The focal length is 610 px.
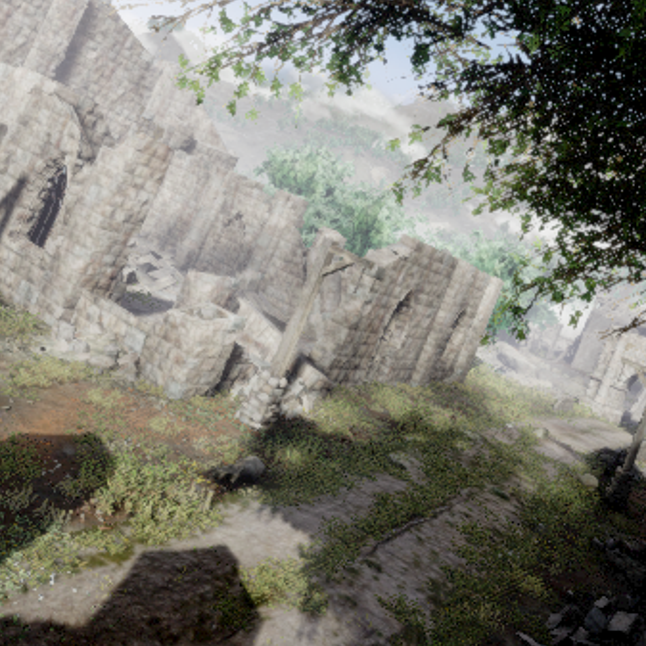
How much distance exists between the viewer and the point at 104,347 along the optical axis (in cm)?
1614

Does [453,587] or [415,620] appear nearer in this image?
[415,620]

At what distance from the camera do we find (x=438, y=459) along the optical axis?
17721mm

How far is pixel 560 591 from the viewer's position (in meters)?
13.2

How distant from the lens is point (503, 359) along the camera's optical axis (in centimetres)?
6964

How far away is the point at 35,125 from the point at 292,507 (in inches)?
586

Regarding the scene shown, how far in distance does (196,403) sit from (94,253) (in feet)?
17.7

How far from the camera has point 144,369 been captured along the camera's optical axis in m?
15.8

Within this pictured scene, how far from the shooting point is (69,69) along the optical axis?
30303 mm

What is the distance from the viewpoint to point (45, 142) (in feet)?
63.4

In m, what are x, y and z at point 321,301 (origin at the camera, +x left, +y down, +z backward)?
(-0.02, -1.20, -30.19)

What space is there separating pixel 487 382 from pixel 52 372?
26.7m

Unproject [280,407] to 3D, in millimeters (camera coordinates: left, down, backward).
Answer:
(1036, 2122, -17390)

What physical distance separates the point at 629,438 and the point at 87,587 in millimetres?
34086

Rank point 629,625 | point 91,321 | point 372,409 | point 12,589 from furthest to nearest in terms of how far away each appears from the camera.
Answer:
1. point 372,409
2. point 91,321
3. point 629,625
4. point 12,589

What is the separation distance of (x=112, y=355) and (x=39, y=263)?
5.06 meters

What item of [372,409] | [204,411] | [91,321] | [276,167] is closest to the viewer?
[204,411]

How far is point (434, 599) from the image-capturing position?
35.5 feet

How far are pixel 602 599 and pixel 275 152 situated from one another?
132ft

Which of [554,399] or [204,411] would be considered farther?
[554,399]

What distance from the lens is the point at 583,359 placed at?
254 ft

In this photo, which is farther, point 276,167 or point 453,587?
point 276,167

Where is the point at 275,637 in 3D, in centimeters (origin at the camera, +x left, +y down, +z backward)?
(53, 383, -860)
